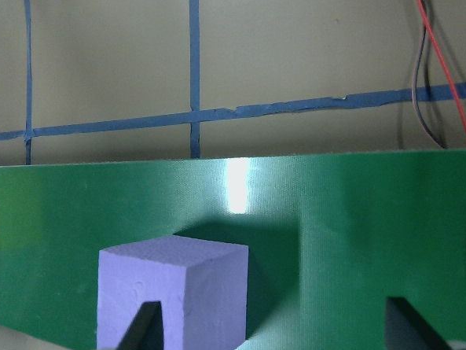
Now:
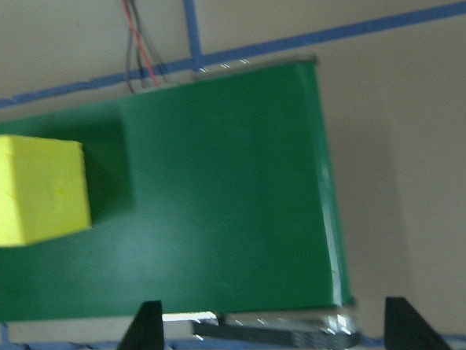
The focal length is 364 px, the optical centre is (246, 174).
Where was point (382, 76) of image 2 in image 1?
out of view
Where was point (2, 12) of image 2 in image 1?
[233, 2]
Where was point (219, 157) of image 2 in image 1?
out of view
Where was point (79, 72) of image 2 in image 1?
[331, 85]
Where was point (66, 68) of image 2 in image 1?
[312, 79]
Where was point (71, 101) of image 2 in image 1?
[315, 121]
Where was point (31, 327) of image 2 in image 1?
out of view
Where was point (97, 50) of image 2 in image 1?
[361, 58]
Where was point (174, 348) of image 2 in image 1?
out of view
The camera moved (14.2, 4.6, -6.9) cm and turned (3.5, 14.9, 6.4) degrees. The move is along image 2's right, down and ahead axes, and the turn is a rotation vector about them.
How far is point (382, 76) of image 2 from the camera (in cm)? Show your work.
Match in image 1: out of view, so can't triangulate
Estimated depth ≈ 28.5 cm
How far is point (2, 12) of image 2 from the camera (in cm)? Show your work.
Match in image 1: (233, 2)
Lens distortion: small
Corrected for the turn = (233, 2) rotated by (-3.5, -14.9, -6.4) degrees = (118, 29)
Parallax in x = 118 - 2 = 116 px
Pixels from centre = 118 - 246 = -128 px
Depth = (focal length · move right - pixels from centre · move ahead) / parallax = (364 · 14.2 - (-128) · (-6.9)) / 116 = (5168.8 - 883.2) / 116 = 4285.6 / 116 = 36.9 cm
